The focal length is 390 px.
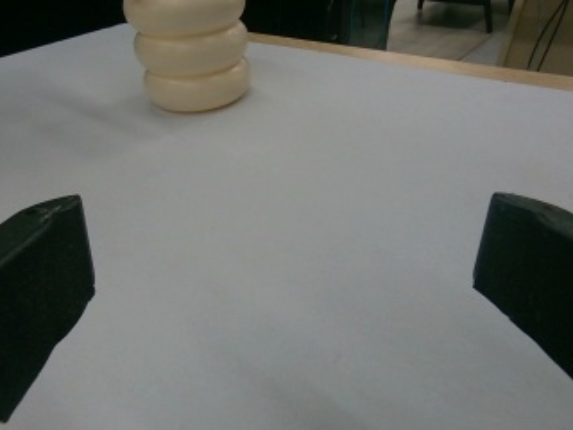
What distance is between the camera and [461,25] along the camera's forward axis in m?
3.131

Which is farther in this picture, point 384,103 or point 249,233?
point 384,103

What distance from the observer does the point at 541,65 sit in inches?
52.44

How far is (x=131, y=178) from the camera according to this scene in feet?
0.871

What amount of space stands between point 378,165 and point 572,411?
0.166 m

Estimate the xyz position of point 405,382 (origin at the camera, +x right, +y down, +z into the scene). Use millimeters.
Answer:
(44, 62, 147)

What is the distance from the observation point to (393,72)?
1.337 ft

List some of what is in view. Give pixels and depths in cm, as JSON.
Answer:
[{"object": "ribbed cream holder", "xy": [190, 54], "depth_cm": 31.1}]

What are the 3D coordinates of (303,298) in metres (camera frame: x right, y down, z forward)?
(0.007, 0.038, 0.180)

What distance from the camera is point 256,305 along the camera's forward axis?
0.177 m

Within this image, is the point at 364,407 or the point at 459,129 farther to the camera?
the point at 459,129

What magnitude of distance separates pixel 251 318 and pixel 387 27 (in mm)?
2247

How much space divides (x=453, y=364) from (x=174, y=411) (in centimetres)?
10.6

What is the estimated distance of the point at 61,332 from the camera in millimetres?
74

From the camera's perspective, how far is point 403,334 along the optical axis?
0.538ft

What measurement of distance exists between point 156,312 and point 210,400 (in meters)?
0.051

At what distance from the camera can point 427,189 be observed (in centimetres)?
24.3
